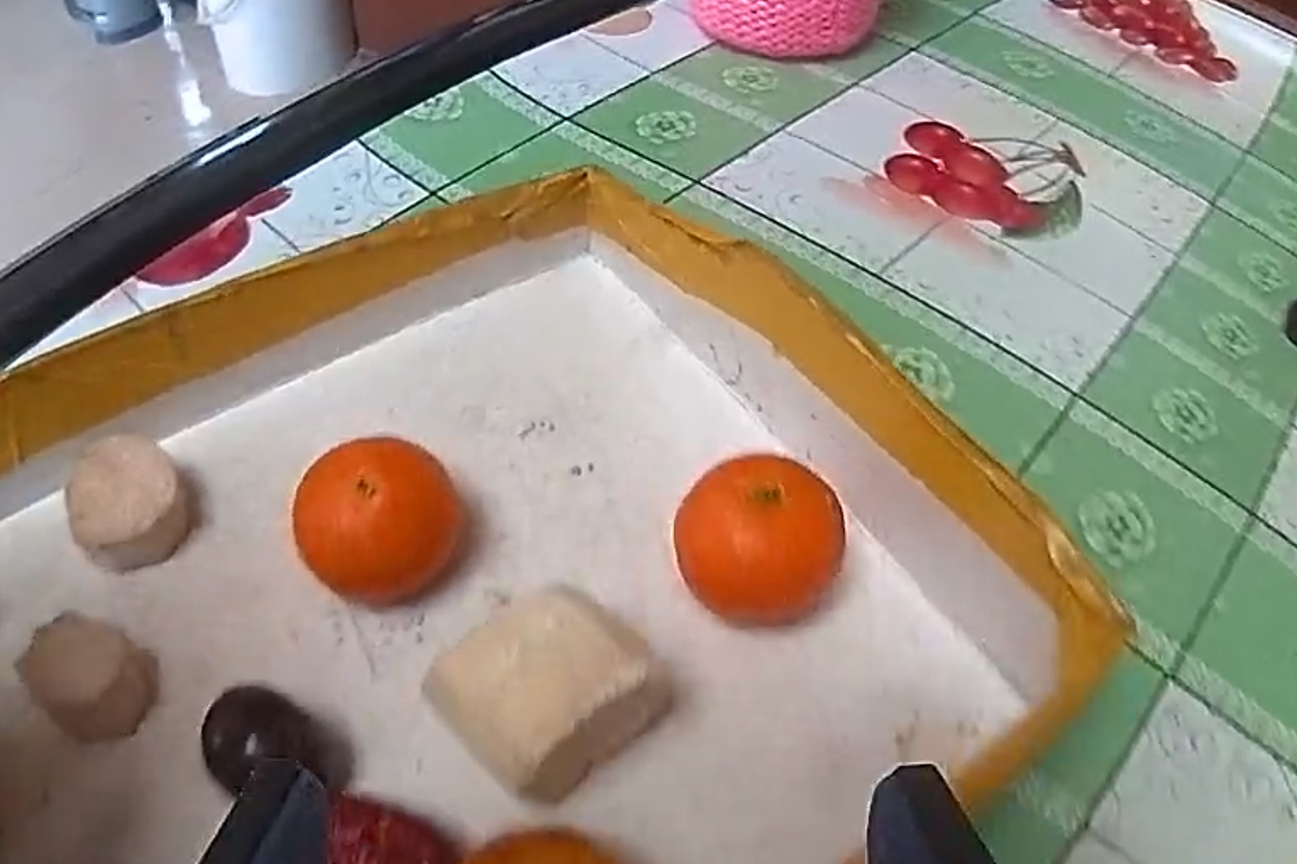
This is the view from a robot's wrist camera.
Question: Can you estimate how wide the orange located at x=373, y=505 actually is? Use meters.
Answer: About 0.03 m.

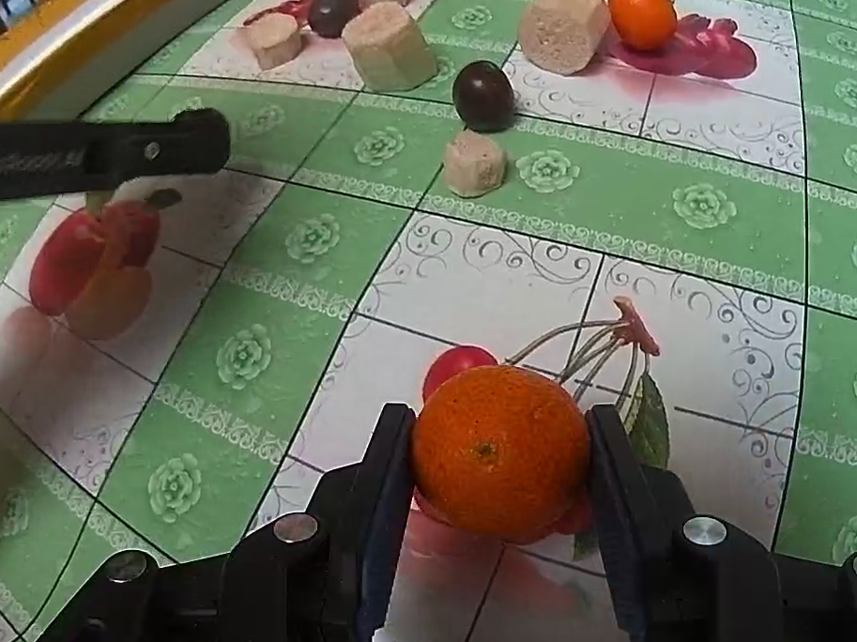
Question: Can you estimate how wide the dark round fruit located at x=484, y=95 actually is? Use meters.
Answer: About 0.02 m.

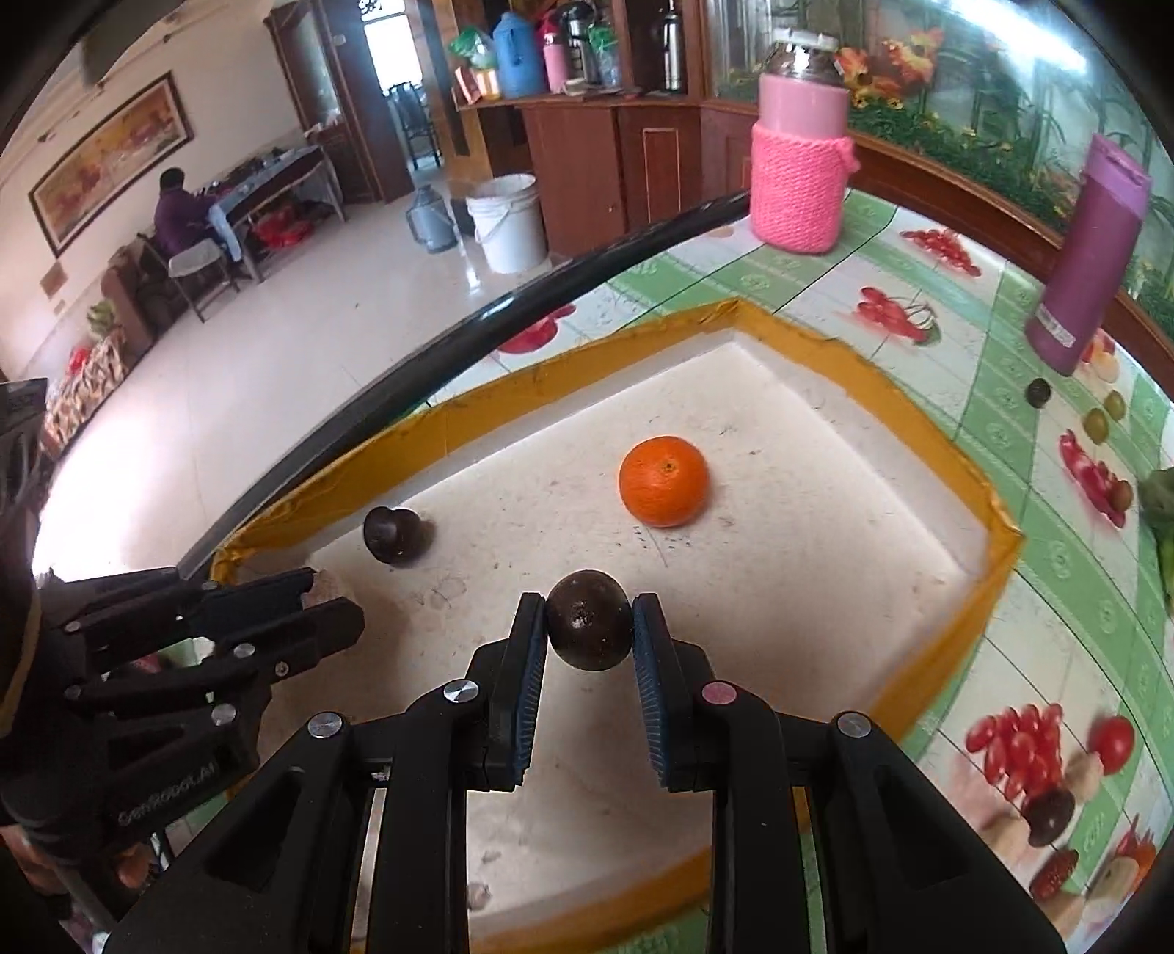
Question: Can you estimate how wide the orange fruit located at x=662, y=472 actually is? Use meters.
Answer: About 0.03 m.

